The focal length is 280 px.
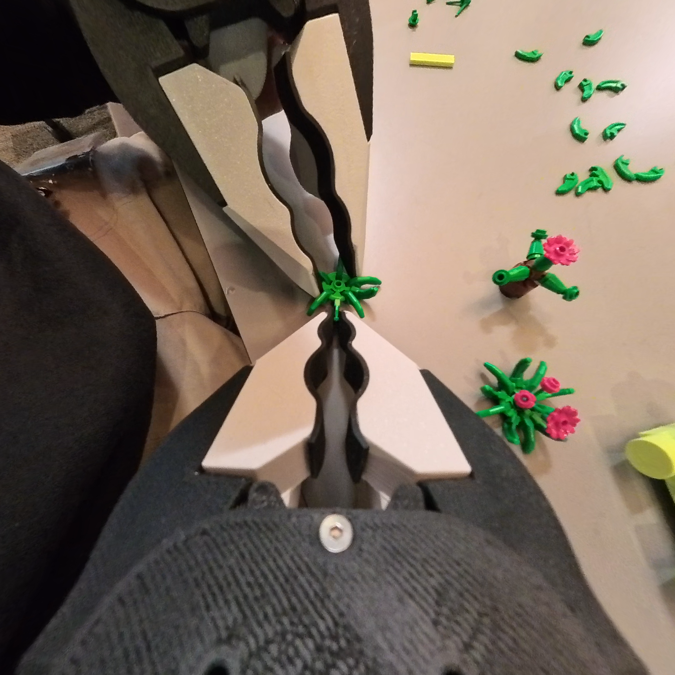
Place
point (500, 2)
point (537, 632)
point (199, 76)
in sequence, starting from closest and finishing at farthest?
point (537, 632), point (199, 76), point (500, 2)

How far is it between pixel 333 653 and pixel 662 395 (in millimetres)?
199

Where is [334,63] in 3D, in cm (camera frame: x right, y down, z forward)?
(-0.1, -10.2, 10.6)

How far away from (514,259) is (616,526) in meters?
0.139

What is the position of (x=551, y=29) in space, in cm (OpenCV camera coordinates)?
(16.6, -23.9, 22.0)

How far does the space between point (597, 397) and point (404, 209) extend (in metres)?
0.147

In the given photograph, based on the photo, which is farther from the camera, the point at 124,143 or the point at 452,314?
the point at 124,143

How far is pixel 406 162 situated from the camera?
0.609 ft

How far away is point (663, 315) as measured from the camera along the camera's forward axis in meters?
0.157

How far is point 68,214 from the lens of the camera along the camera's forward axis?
218mm

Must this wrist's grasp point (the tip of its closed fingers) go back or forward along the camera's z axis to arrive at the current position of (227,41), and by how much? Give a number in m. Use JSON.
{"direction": "back", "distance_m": 0.048}

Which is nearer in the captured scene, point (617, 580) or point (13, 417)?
point (13, 417)

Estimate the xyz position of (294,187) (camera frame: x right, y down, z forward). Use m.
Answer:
(-0.027, -0.095, 0.180)

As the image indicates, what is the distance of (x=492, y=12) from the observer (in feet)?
0.740

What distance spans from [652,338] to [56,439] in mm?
283

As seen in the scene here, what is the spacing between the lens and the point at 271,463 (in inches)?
2.57

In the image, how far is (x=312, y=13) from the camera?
0.322 feet

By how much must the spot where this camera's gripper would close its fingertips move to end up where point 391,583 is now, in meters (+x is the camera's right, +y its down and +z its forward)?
(0.008, 0.053, -0.109)

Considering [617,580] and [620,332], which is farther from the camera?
[620,332]

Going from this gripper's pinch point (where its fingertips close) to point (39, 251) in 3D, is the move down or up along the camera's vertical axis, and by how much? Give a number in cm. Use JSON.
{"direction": "up", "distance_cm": 2.7}

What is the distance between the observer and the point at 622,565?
125 mm

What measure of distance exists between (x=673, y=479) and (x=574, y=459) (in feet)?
0.116

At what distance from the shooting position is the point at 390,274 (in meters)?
0.164

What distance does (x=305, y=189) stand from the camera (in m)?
0.170

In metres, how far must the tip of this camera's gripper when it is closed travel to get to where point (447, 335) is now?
0.061

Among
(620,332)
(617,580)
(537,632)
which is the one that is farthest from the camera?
(620,332)

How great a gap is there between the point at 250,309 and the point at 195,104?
0.289 feet
